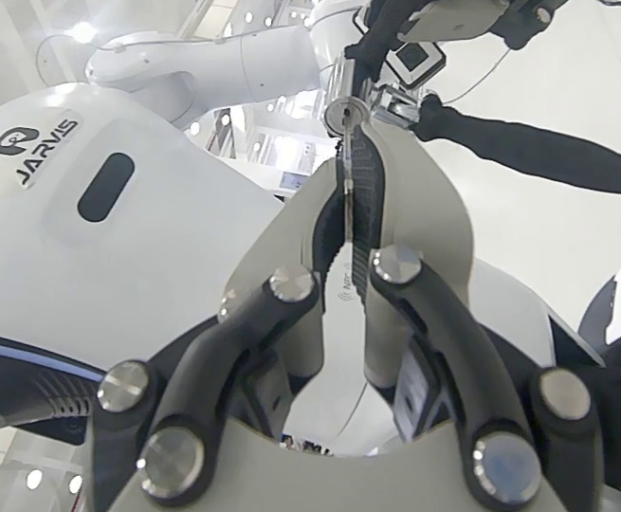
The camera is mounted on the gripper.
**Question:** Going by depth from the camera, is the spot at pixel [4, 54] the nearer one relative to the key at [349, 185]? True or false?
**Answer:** false

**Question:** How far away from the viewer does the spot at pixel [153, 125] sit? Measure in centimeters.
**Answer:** 46.7

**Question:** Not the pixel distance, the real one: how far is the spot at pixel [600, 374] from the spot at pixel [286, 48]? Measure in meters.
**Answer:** 0.683

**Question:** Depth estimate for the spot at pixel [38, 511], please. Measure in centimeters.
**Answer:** 431.5

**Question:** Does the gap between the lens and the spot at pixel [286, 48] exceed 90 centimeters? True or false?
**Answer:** false

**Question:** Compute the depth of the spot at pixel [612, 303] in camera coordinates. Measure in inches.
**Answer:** 32.3

